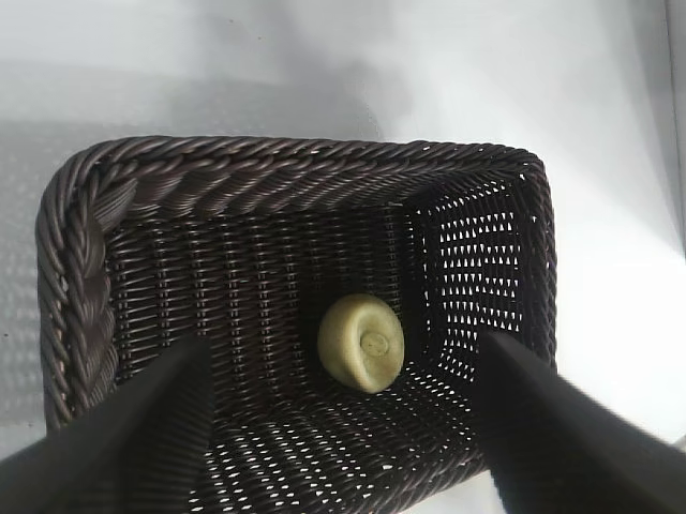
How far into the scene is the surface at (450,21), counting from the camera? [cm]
44.5

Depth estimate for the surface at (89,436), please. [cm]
7.9

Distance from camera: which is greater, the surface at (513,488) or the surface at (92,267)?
surface at (92,267)

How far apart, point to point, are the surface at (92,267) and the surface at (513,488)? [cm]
18.0

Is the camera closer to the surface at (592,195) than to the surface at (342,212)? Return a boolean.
False

